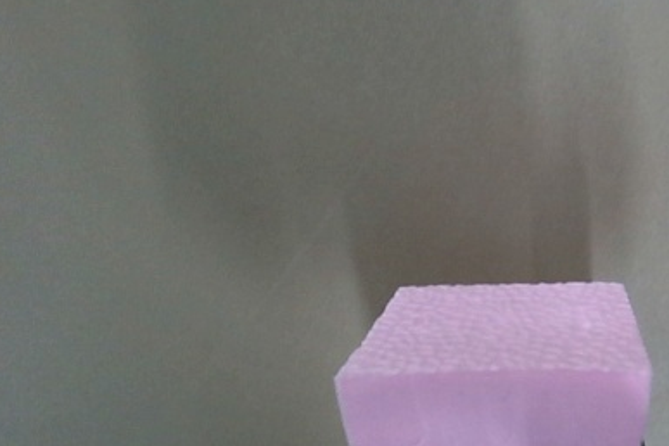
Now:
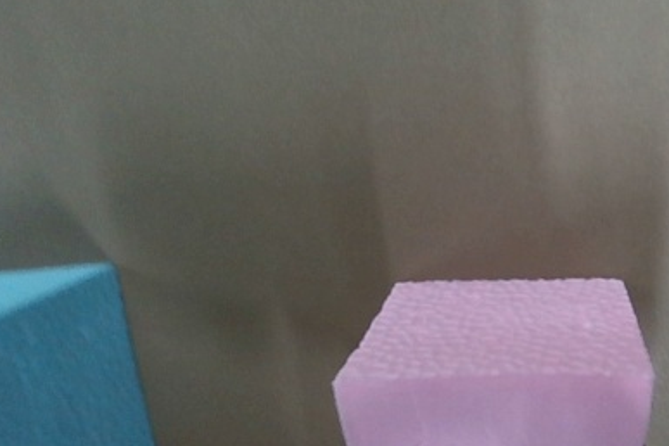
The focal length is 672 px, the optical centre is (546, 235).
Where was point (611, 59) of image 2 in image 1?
out of view
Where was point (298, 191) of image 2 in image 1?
out of view
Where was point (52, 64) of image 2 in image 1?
out of view
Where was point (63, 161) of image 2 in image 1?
out of view
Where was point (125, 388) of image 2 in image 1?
out of view
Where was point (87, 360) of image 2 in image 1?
out of view
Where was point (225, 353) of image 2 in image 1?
out of view
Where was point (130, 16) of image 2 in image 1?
out of view
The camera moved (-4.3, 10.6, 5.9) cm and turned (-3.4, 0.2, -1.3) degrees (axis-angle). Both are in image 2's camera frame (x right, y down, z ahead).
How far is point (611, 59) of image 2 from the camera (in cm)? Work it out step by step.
In image 1: out of view, so can't triangulate
Depth: about 16.6 cm
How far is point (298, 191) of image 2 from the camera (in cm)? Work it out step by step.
In image 1: out of view, so can't triangulate
Depth: about 17.2 cm
